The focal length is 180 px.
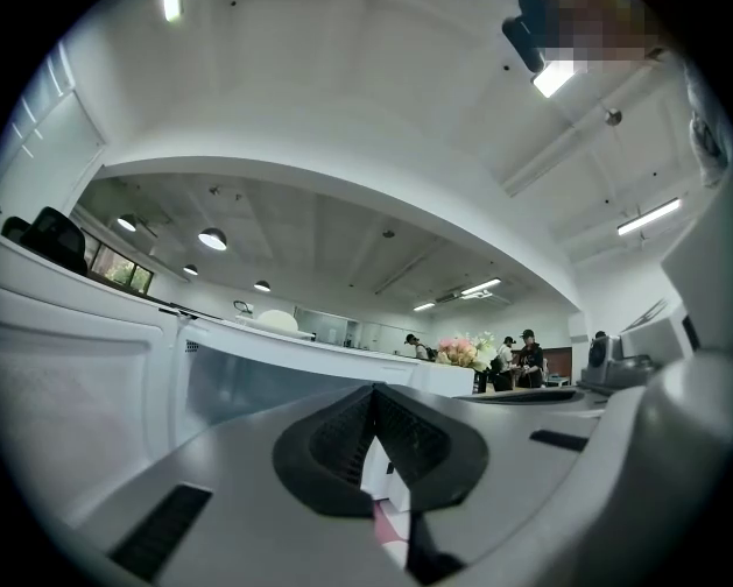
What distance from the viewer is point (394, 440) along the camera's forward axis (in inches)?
3.19

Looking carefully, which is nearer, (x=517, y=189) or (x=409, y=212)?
(x=409, y=212)

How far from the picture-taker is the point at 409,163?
1.50 metres

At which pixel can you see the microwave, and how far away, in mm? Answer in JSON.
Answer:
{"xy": [286, 354], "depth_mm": 200}

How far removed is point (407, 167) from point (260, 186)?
8.086 ft

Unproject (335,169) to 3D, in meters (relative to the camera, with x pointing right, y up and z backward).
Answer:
(-0.245, 0.966, -1.196)

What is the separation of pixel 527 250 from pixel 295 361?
285.8 centimetres

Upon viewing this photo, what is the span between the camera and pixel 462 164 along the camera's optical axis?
1.74 metres

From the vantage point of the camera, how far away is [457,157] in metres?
1.73

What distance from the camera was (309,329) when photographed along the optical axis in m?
4.63

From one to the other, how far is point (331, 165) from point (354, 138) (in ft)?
1.92

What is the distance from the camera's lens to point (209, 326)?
6.92 inches

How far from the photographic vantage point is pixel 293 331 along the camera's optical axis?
0.30 m

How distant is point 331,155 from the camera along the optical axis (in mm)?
1243

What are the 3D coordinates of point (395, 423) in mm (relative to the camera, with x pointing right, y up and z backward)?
(15, -69, -80)

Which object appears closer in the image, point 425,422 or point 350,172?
point 425,422

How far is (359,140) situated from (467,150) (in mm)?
1314

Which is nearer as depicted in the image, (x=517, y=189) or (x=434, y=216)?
(x=434, y=216)
